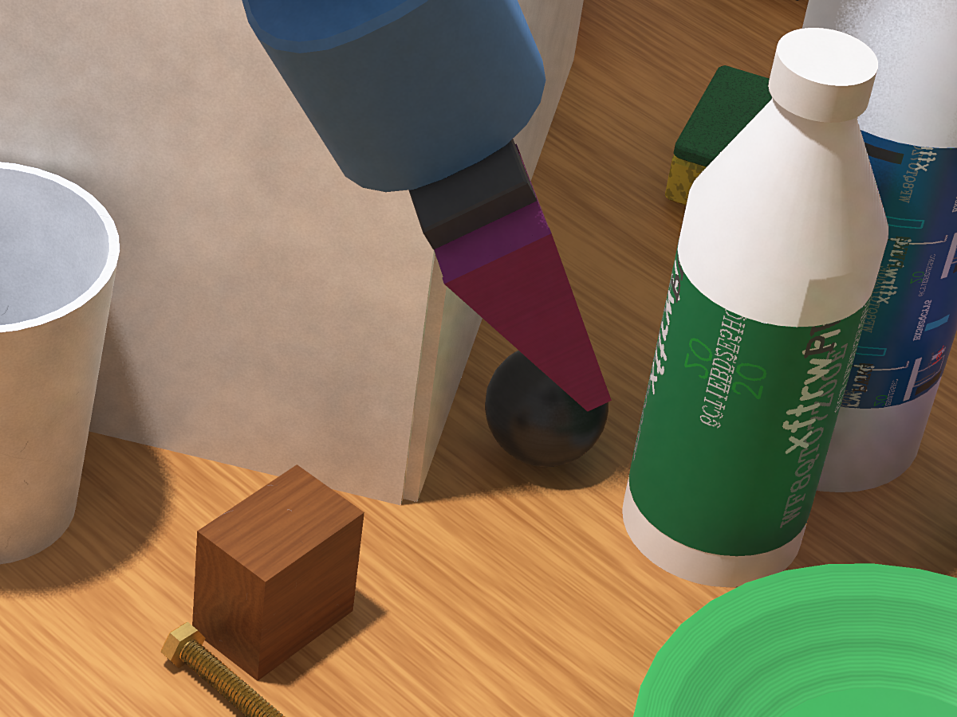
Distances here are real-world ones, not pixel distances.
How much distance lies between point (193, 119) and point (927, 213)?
0.234 meters

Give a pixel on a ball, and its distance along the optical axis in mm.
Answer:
[538,416], 811 mm

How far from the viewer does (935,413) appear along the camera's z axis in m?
0.886

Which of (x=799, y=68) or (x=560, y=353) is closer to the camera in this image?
(x=560, y=353)

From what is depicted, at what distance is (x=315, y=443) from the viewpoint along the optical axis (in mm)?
808

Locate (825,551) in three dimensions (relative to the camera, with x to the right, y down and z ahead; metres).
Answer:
(0.119, 0.066, 0.824)

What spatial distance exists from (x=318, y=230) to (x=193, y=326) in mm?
64

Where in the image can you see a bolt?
(214, 671)

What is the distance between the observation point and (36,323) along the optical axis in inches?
27.61

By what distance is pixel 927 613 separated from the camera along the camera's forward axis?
784 mm

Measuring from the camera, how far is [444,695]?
29.74 inches

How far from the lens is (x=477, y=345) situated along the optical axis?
2.905 ft

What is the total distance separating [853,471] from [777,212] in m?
0.158

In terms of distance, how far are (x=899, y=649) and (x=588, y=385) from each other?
313 mm

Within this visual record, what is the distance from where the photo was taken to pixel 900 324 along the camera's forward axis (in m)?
0.798

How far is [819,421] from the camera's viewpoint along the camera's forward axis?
0.766 metres

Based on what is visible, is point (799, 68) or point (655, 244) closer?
point (799, 68)

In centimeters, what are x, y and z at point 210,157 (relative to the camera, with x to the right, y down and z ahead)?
(-8.2, -6.2, 74.2)

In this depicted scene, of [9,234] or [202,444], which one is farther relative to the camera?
[202,444]
